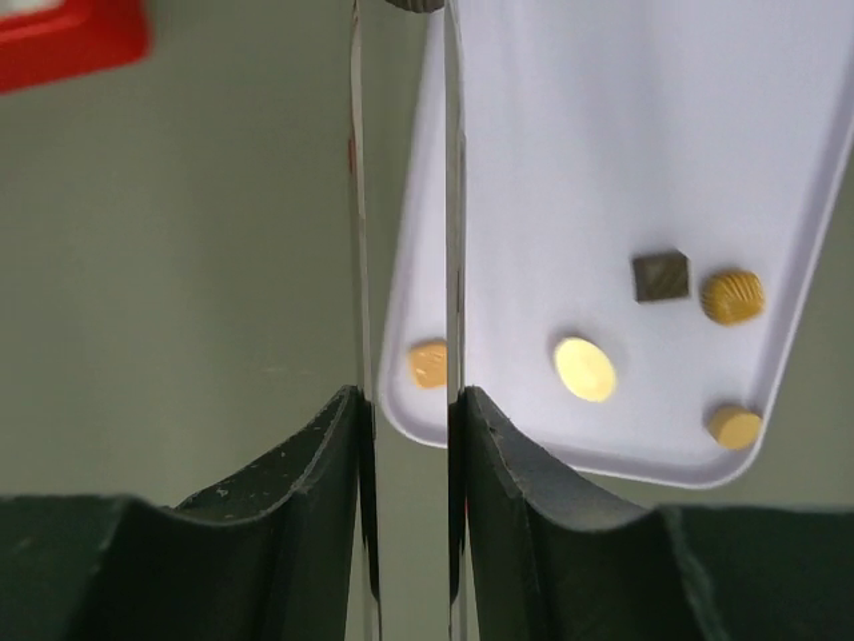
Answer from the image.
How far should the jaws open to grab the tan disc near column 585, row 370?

1.1 in

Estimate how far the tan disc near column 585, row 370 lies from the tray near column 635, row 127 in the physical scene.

5.3 in

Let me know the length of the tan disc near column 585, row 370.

1.6 in

